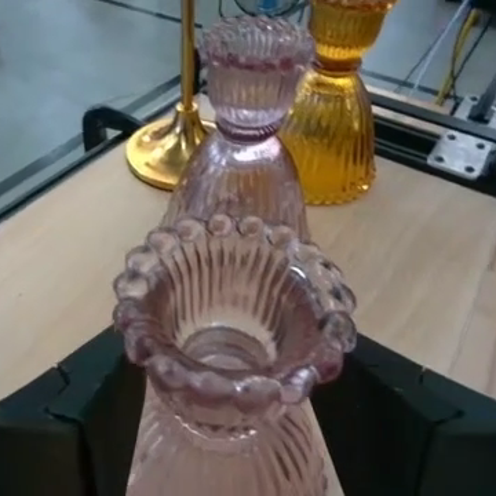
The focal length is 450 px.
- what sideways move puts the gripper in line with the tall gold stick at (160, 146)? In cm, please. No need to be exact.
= 2 left
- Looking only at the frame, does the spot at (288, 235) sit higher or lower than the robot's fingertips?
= higher
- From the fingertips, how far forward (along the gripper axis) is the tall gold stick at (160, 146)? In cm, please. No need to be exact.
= 15
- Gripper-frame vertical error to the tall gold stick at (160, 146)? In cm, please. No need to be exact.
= 3 up
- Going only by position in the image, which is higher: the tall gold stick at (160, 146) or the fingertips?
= the tall gold stick at (160, 146)
